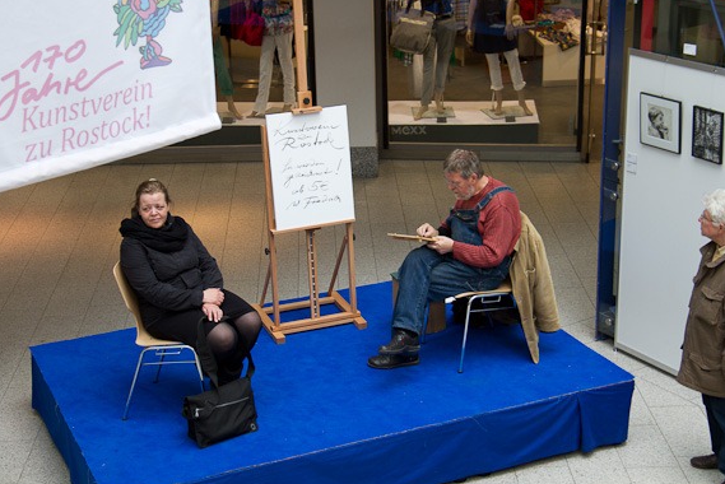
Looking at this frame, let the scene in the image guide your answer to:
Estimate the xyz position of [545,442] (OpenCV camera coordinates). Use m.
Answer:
(0.88, 0.96, 5.72)

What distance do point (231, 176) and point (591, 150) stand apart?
10.4ft

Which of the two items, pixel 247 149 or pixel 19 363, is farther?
pixel 247 149

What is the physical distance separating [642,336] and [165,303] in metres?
2.68

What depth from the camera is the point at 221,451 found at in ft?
17.4

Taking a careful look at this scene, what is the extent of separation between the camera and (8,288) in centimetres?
796

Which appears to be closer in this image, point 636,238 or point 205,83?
point 205,83

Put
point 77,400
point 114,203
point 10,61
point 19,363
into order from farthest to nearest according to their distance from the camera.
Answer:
point 114,203
point 19,363
point 77,400
point 10,61

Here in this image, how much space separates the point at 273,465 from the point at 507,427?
115cm

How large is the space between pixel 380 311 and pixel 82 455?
2.06m

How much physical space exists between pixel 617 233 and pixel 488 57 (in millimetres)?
4026

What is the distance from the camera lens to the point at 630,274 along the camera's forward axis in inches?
260

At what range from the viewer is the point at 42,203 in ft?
31.4

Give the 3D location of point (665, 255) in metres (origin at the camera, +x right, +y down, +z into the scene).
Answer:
(1.60, 0.07, 6.33)

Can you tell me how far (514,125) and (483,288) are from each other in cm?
486

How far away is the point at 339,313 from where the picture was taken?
666 cm

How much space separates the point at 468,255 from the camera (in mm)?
5887

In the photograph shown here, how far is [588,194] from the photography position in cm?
954

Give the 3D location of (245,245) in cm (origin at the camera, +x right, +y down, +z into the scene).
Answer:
(-83, 2, 852)

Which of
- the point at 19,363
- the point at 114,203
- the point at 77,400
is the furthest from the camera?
the point at 114,203

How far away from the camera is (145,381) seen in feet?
19.8

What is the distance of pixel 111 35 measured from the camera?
5.11 m
